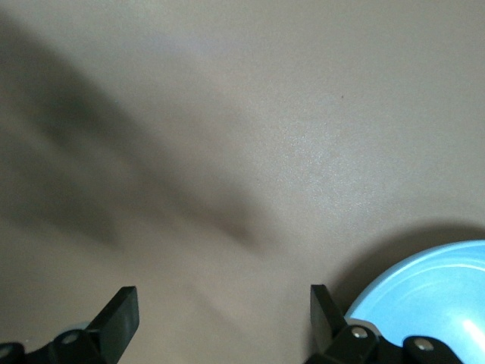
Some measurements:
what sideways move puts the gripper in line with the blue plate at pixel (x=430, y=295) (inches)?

right 5.7 in

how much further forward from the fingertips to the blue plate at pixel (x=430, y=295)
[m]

0.041 m

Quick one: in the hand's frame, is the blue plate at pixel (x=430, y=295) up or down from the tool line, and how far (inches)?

down 1.0 in

